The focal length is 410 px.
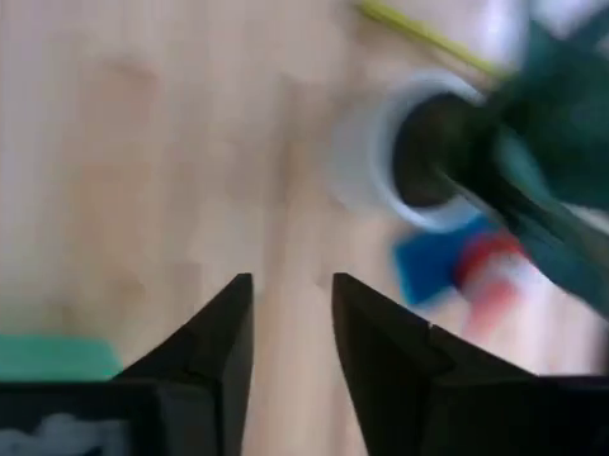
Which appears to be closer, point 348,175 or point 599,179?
point 599,179

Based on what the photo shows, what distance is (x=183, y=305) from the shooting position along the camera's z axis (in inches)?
11.09

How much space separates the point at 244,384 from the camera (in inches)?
3.22

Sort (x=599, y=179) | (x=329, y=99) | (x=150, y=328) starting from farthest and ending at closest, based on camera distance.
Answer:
(x=329, y=99) > (x=150, y=328) > (x=599, y=179)

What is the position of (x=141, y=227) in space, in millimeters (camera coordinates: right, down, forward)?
(-107, 0, 264)

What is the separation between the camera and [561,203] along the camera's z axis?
0.600 feet

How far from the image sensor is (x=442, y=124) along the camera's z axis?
26.9 cm

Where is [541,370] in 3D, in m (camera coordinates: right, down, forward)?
(0.236, 0.143, 0.441)

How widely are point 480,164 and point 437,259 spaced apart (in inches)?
6.85

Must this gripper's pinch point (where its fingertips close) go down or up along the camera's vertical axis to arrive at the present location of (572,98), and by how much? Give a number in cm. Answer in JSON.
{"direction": "up", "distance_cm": 7.0}

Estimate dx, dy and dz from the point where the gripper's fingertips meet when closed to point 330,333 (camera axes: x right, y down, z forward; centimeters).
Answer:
(2.1, 6.7, 22.7)

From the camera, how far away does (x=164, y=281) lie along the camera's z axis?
0.274 m

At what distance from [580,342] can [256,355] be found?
1.171ft

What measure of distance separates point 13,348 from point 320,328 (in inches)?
8.37

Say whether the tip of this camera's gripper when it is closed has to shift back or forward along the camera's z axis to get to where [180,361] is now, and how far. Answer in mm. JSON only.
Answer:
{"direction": "back", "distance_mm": 48}

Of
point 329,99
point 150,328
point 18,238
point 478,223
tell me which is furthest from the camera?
point 478,223

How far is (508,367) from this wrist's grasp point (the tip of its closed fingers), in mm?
55

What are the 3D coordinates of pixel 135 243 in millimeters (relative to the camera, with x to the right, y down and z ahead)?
(-111, 10, 263)

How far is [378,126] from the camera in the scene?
25.9 cm

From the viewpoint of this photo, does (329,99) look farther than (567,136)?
Yes

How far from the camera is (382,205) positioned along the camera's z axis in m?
0.279

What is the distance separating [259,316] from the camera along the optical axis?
30.7 centimetres

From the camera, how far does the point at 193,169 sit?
27.5 centimetres

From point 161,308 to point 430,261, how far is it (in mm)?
222

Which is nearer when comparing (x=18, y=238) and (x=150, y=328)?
(x=18, y=238)

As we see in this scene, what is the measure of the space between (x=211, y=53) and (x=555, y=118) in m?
0.202
